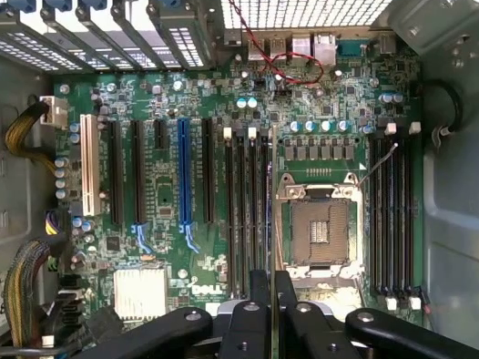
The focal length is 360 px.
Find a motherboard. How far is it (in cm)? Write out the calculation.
Location: (200, 178)
Edge pixels: (56, 185), (421, 181)
Apparent size = √((421 - 56)² + (185 - 181)²) = 365 px
Real size ≈ 31.6 cm
Depth = focal length · real size / apparent size = 360 · 31.6 / 365 = 31.2 cm
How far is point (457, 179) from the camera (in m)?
0.266
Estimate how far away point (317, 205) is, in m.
0.312
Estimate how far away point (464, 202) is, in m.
0.257
